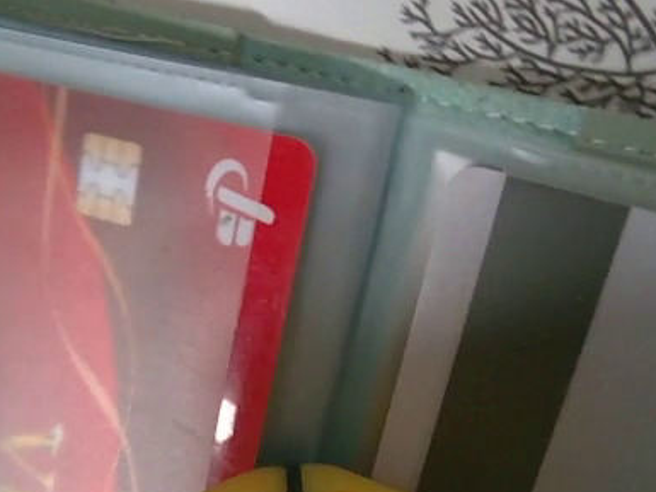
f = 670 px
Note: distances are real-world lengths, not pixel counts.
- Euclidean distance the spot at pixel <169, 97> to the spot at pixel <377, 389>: 2 in
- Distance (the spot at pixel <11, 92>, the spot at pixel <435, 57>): 2 in
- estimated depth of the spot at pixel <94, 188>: 3 in
